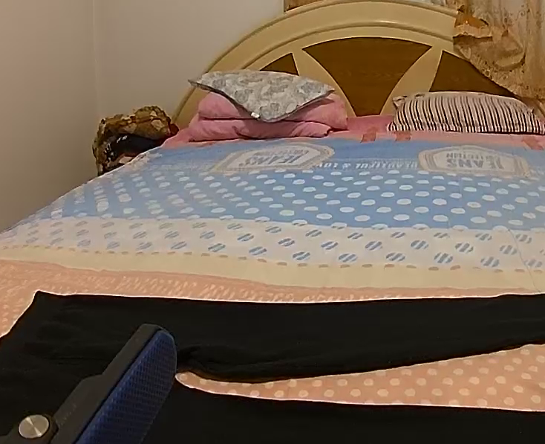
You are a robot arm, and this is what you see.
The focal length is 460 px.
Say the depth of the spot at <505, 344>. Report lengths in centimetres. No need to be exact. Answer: roughly 39 centimetres
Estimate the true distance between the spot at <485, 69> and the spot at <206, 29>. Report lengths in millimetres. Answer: roughly 1287 millimetres
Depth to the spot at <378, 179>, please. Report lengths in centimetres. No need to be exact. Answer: roughly 103 centimetres
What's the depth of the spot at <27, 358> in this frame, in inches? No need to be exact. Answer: roughly 18 inches
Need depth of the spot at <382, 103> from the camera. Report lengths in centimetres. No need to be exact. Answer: roughly 187 centimetres
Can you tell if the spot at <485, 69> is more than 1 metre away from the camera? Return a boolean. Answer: true
